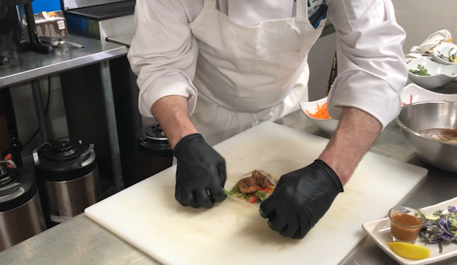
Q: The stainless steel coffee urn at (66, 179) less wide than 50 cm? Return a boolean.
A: True
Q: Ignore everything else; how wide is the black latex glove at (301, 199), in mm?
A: 112 mm
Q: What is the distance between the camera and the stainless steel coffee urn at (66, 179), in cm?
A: 210.3 cm
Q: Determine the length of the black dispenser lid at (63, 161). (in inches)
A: 7.8 in
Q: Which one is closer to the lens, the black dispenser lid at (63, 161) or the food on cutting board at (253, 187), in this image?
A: The food on cutting board
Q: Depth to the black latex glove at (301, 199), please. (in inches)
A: 50.7 in
